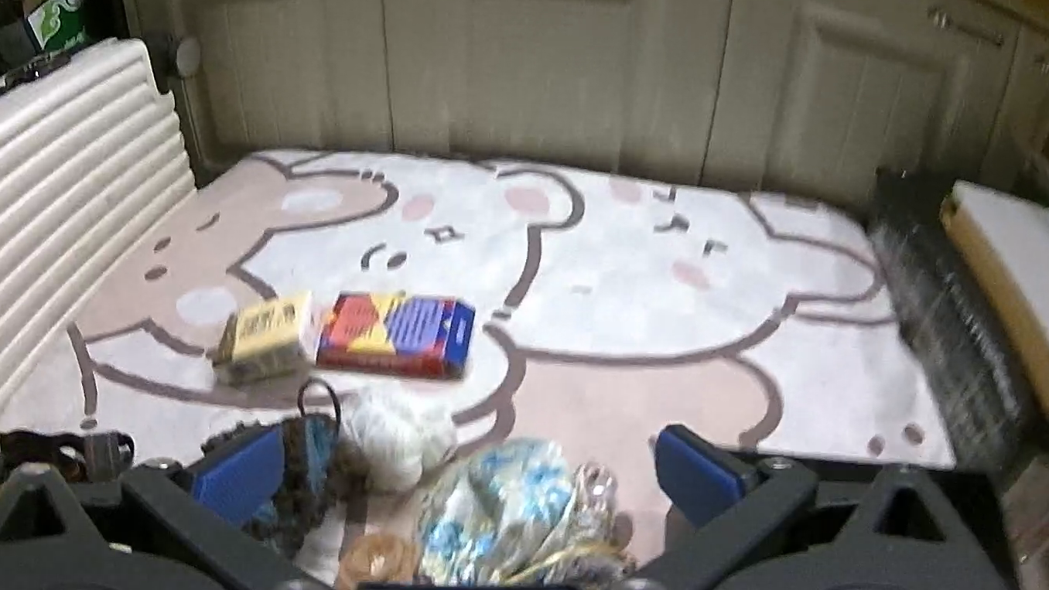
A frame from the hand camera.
(1) Please, the length of the red Tuborg carton at x=386, y=332?
A. 0.102 m
B. 0.055 m
Solution: A
(2) Tell me the distance from the viewpoint to the red Tuborg carton at x=386, y=332.
A. 0.388 m
B. 0.646 m
Solution: A
